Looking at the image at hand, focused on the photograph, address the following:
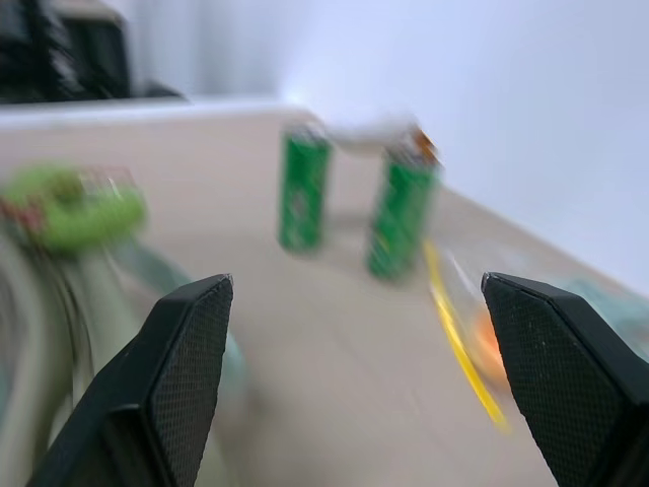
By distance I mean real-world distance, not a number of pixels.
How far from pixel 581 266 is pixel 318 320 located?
1.176ft

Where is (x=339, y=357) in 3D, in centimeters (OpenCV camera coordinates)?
(1.8, 10.3, 36.2)

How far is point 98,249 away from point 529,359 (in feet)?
0.66

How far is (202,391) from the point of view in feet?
0.26

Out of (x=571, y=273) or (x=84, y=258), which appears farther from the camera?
(x=571, y=273)

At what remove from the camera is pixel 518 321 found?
86 millimetres

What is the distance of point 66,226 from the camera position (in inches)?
7.74

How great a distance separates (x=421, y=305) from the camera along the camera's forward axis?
429mm

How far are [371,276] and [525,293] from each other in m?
0.38

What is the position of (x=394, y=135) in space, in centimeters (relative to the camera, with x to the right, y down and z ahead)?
(7.4, -10.5, 39.1)

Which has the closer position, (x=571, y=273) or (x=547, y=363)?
(x=547, y=363)

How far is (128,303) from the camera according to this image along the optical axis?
18.8cm

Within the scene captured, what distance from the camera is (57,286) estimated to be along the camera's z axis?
18.7 cm

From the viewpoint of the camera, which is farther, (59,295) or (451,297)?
(451,297)

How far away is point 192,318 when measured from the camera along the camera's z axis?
0.07 meters

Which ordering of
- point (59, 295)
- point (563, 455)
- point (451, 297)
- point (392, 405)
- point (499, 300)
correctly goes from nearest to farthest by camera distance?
point (563, 455)
point (499, 300)
point (59, 295)
point (392, 405)
point (451, 297)

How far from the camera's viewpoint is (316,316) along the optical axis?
1.314 ft

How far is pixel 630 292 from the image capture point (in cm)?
47.5

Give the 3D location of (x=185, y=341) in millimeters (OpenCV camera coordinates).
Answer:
(-23, 17, 70)

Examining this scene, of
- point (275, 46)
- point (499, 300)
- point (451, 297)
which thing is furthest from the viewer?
point (275, 46)

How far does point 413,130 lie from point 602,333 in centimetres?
36.1

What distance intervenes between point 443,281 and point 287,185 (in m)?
0.20

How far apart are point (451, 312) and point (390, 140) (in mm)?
186
